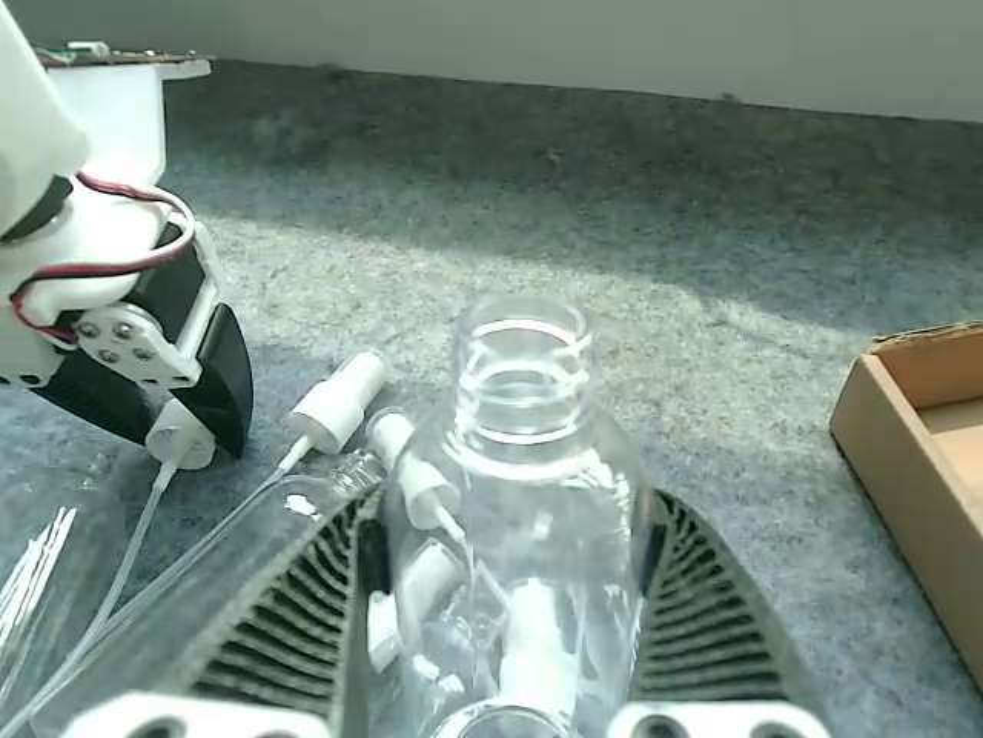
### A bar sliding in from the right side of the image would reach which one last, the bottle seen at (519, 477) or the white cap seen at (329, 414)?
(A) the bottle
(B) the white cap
B

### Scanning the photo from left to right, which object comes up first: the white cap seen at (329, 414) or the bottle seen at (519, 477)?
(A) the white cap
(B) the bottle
A

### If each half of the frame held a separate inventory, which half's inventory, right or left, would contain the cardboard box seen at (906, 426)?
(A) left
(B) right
B

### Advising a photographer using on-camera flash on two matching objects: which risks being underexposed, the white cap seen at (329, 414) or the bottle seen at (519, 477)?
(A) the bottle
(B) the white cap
B

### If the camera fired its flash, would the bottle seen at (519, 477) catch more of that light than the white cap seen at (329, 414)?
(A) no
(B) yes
B

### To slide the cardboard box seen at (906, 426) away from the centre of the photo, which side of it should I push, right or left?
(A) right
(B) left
B

